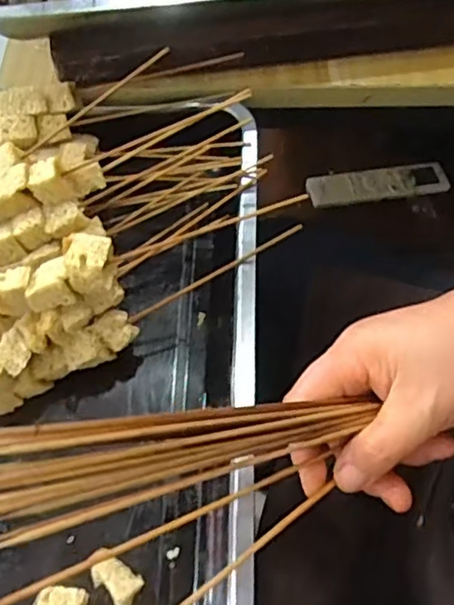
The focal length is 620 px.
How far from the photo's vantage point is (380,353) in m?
0.322

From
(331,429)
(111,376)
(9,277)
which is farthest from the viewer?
(111,376)

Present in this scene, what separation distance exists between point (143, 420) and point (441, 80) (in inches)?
16.45

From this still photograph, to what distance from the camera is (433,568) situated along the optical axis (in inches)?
15.95

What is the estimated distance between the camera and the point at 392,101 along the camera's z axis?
541 mm

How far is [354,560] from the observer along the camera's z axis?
22.42 inches

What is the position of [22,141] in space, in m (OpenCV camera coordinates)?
(-0.165, -0.131, 0.492)

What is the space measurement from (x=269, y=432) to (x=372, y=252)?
0.492 meters

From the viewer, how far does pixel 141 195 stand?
19.20 inches

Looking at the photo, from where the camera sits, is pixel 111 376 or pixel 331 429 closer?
pixel 331 429

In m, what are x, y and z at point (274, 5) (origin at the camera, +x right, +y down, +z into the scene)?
(0.038, -0.240, 0.473)

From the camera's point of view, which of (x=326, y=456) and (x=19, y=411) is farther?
(x=19, y=411)

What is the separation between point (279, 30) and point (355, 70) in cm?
8.1

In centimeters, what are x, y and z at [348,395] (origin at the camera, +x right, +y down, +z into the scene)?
(6.5, 4.7, 33.5)

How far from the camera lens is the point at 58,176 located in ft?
1.414

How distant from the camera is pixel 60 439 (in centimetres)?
26.1

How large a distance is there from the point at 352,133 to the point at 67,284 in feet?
1.693

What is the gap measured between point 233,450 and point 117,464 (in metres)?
0.055

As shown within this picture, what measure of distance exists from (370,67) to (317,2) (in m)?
0.084

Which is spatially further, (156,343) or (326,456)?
(156,343)

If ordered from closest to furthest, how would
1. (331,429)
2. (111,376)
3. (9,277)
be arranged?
(331,429)
(9,277)
(111,376)

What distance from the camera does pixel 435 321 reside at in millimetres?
324

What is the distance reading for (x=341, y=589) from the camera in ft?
1.884
